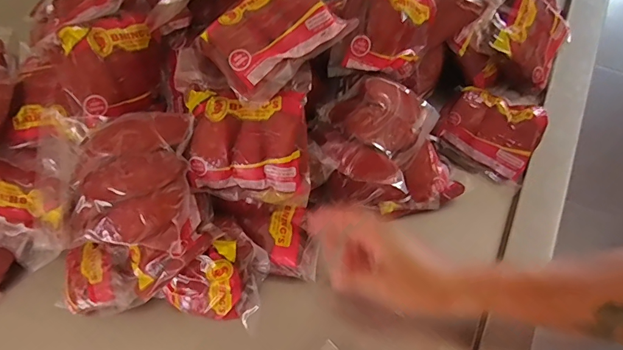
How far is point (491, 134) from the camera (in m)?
0.532
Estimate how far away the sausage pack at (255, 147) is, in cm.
42.6
